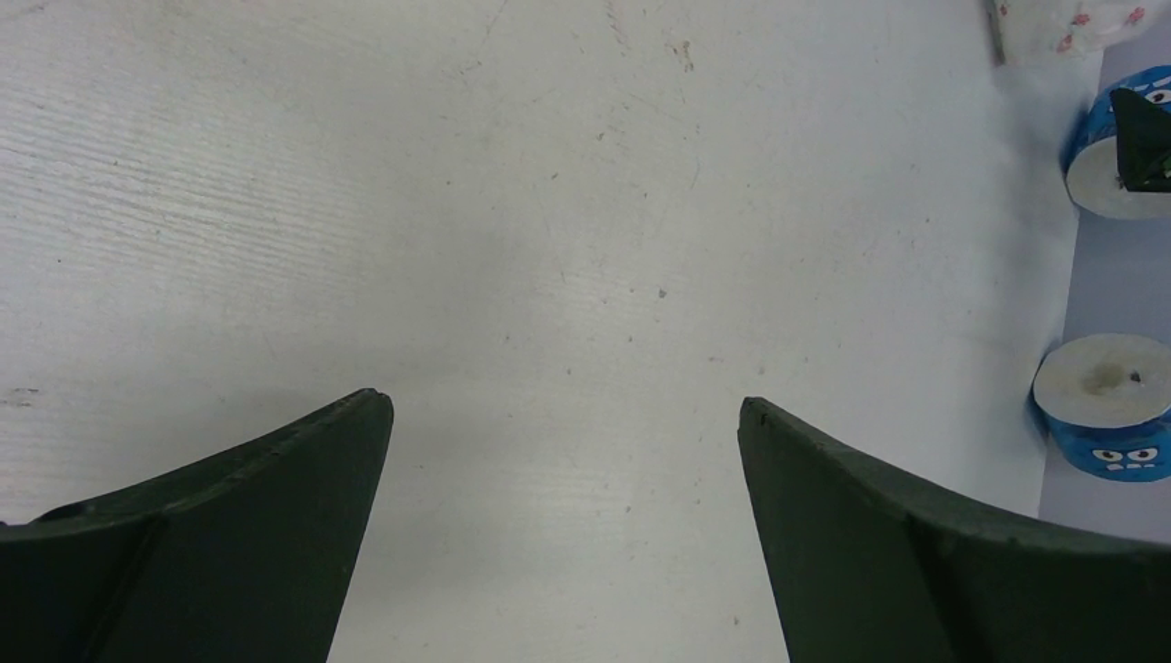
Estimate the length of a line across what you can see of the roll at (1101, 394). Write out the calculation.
Physical size ≈ 13.9 cm
Endpoints: (1101, 334), (1101, 477)
Size in pixels = 477 - 334 = 143 px
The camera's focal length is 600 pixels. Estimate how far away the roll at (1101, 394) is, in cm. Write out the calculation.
Distance = focal length · physical size / size in pixels = 600 · 13.9 / 143 = 58.3 cm
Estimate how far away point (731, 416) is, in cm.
35.4
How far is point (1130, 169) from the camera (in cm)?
45.3
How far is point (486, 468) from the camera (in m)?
0.268
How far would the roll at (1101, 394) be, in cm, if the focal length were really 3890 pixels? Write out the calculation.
Distance = focal length · physical size / size in pixels = 3890 · 13.9 / 143 = 378.1 cm
